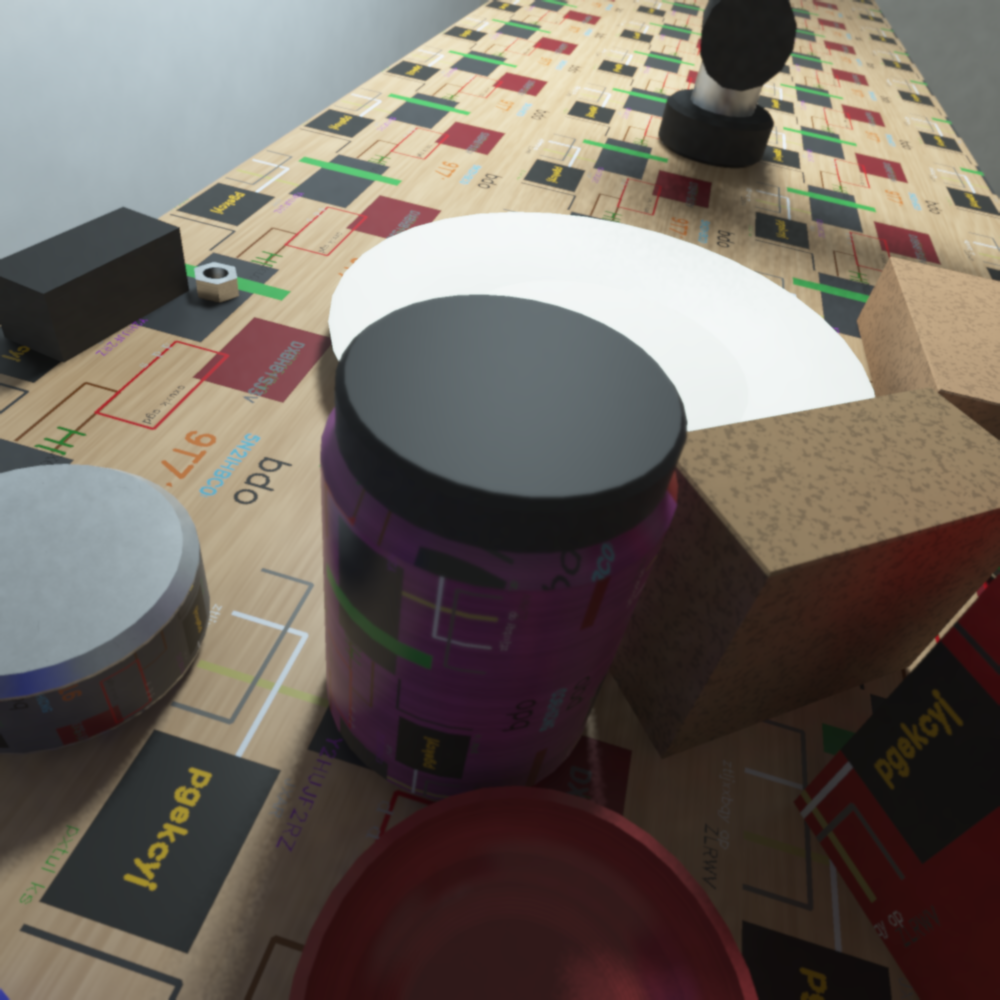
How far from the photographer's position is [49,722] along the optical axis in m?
0.196

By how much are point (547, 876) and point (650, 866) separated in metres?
0.027

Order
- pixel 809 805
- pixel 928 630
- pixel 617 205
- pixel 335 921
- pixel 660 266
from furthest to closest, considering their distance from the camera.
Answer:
pixel 617 205 > pixel 660 266 > pixel 928 630 > pixel 809 805 > pixel 335 921

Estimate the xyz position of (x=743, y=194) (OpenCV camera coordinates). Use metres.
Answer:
(0.188, -0.236, 0.591)

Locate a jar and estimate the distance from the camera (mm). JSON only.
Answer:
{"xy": [486, 532], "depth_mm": 140}

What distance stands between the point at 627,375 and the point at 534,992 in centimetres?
14.5

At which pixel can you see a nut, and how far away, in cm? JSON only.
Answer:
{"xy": [216, 282], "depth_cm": 37.3}

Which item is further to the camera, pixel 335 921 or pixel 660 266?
pixel 660 266

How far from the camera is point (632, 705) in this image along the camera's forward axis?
0.242m

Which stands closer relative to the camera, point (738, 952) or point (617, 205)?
point (738, 952)

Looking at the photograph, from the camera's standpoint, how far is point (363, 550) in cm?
15.4

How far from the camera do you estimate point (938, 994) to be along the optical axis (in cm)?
18.7

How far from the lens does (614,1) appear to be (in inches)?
42.02

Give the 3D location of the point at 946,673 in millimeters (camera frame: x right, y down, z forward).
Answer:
(100, 39, 171)

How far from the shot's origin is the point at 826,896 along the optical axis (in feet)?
0.687

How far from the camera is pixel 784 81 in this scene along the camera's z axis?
87.1cm

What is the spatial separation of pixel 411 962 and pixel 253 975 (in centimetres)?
3.7

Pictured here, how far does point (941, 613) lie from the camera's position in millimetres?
244

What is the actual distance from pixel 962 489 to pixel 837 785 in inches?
3.44
